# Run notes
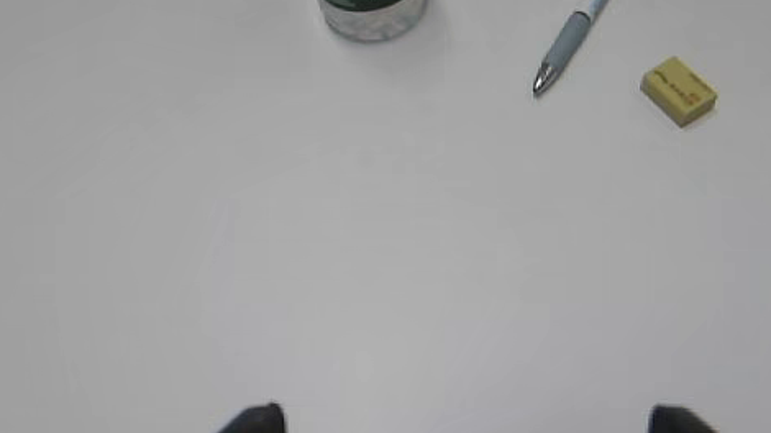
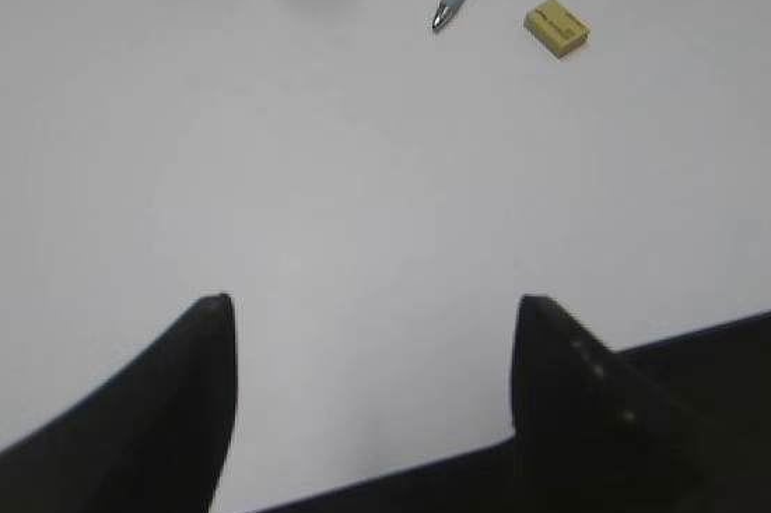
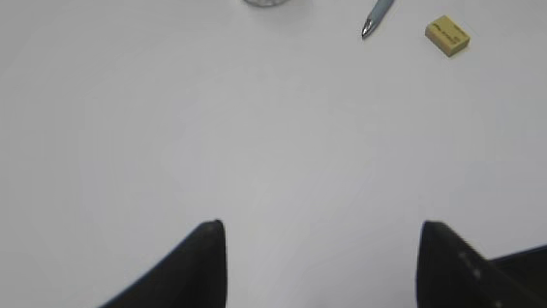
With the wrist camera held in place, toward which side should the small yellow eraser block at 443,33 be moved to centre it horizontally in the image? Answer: Left.
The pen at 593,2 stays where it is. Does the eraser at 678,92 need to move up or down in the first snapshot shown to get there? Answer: Up.
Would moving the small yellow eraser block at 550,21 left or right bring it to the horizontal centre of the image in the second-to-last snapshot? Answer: Left.
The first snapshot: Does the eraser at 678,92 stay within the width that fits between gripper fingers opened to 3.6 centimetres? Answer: Yes.
